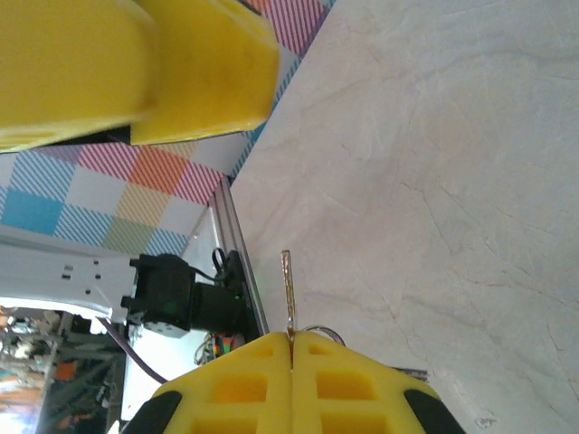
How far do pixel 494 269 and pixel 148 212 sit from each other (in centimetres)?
64.6

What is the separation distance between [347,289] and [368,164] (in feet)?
0.414

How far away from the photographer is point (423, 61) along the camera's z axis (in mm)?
332

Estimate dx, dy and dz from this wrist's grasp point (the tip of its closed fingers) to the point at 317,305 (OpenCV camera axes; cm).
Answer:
(3.0, 5.2, 26.5)

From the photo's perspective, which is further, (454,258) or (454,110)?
(454,110)

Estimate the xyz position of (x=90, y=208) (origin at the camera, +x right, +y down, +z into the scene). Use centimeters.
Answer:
(-37.5, -1.9, 68.1)

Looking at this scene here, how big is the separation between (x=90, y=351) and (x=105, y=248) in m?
3.052

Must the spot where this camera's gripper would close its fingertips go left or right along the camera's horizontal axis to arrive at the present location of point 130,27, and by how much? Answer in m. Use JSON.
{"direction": "left", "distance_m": 0.025}

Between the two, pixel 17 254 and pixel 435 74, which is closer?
pixel 435 74

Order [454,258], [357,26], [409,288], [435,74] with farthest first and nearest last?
[357,26]
[435,74]
[409,288]
[454,258]

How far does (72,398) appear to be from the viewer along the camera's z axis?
297.3 cm

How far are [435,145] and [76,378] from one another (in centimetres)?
370.8

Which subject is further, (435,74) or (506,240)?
(435,74)

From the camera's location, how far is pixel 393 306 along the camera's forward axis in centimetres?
28.0

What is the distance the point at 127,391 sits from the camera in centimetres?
82.3

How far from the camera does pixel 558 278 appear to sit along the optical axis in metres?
0.194

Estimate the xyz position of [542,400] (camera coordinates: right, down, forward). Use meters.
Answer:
(0.134, 0.095, 0.184)

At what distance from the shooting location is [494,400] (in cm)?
20.2

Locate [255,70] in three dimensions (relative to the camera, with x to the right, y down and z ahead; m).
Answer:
(-0.007, -0.034, 0.081)

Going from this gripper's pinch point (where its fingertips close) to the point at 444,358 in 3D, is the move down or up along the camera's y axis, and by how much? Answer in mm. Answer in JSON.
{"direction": "down", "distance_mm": 58}

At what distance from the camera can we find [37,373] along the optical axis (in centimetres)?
299.6

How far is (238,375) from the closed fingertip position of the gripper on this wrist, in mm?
25

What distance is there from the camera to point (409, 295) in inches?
10.68

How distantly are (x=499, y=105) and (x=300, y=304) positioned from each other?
256 millimetres

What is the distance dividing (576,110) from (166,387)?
26.3cm

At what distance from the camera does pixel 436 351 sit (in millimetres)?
240

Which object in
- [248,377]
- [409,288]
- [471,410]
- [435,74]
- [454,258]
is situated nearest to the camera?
[248,377]
